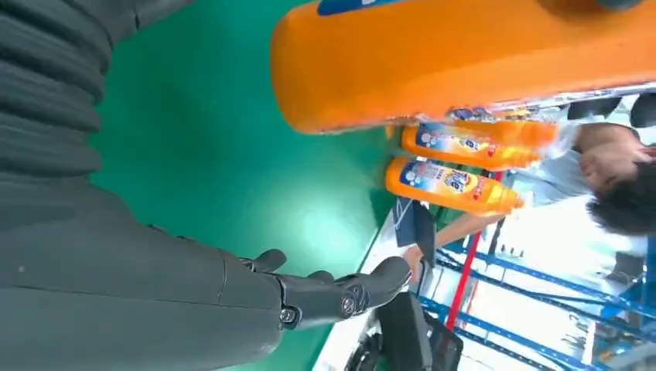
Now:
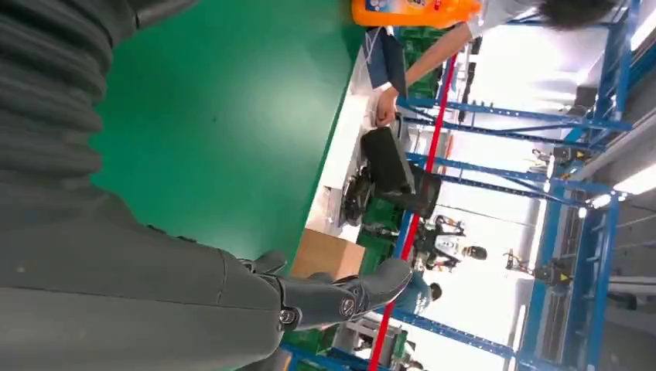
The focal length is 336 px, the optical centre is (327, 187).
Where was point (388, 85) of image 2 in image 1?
[415, 245]
